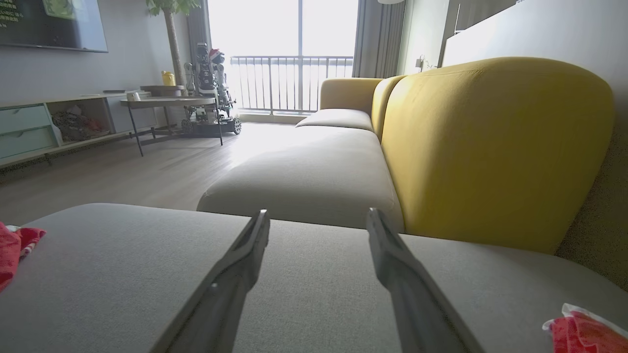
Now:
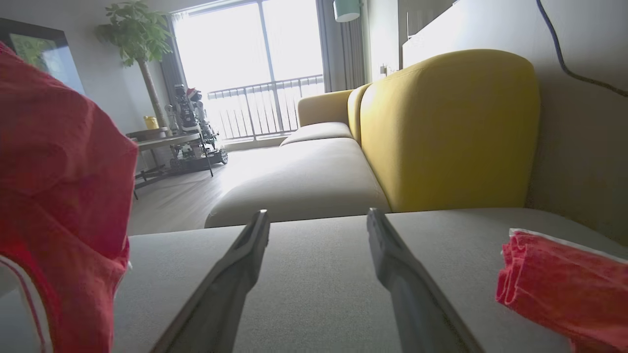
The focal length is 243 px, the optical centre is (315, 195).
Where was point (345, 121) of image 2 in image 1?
[368, 112]
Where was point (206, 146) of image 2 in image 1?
[220, 112]
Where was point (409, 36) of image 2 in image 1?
[456, 31]
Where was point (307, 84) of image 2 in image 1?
[335, 65]
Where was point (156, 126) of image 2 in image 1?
[172, 83]
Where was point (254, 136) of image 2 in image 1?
[271, 110]
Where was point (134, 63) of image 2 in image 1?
[160, 12]
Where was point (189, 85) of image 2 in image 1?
[213, 46]
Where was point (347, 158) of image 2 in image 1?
[364, 155]
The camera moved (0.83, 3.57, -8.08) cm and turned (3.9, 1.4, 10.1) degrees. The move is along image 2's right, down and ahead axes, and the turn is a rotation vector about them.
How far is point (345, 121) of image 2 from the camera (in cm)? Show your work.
Same point in image 1: (368, 112)
Lens distortion: small
Without the rotation = (368, 112) rotated by (-3.9, -1.4, -10.1) degrees = (347, 123)
Parallax in x = 347 − 345 = 2 px, too small to triangulate
Depth ≈ 280.6 cm
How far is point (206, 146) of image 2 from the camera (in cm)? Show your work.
Same point in image 1: (220, 112)
Lens distortion: small
Without the rotation = (220, 112) rotated by (-3.9, -1.4, -10.1) degrees = (203, 147)
Parallax in x = 203 − 206 = -3 px, too small to triangulate
Depth ≈ 321.8 cm
